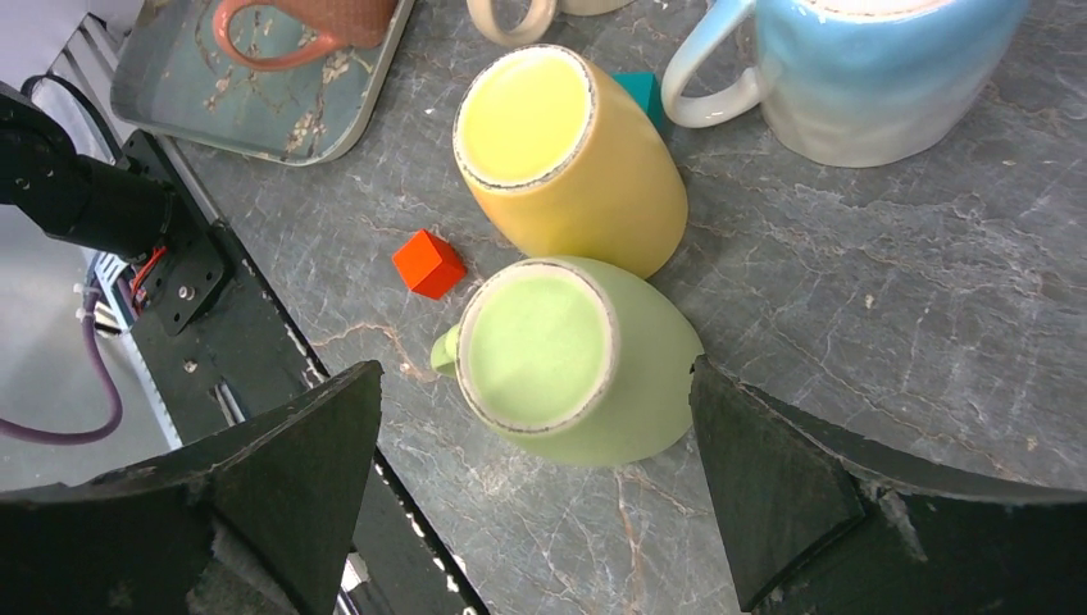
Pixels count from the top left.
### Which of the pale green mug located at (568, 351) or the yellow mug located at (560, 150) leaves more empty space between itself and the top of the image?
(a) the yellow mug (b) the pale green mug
(b)

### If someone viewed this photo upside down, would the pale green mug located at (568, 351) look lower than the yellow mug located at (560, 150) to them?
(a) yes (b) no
(b)

